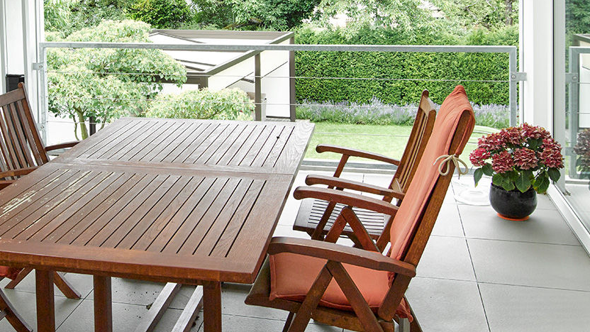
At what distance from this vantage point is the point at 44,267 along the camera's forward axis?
2351mm

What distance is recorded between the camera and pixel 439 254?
4.60 m

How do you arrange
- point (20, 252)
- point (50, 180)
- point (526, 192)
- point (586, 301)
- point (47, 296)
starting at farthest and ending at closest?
point (526, 192) → point (586, 301) → point (50, 180) → point (47, 296) → point (20, 252)

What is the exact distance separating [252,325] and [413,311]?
2.29 feet

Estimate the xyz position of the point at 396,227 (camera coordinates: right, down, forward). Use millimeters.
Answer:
(343, 211, 3060)

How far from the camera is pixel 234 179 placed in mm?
3387

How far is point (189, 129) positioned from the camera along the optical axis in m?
4.56

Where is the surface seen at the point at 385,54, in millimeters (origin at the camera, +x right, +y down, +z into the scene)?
(1236, -1568, 12120)

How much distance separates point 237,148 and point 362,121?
22.2 feet

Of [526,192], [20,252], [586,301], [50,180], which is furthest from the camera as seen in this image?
[526,192]

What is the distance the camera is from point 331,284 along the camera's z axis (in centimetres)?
284

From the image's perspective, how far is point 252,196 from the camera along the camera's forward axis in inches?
122

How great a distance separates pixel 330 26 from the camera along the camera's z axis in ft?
45.5

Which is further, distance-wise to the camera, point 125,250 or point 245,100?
point 245,100

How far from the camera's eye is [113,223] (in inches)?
106

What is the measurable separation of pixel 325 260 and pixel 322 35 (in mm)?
11280

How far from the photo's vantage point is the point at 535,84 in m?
5.99

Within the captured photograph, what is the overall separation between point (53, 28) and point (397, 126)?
627 cm

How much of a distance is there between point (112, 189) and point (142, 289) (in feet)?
3.12

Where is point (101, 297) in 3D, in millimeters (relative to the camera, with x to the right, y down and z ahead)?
(-602, 410, 2604)

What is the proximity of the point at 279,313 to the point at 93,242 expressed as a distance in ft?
4.37

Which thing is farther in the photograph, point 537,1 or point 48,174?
point 537,1

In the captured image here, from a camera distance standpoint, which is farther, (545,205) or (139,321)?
(545,205)
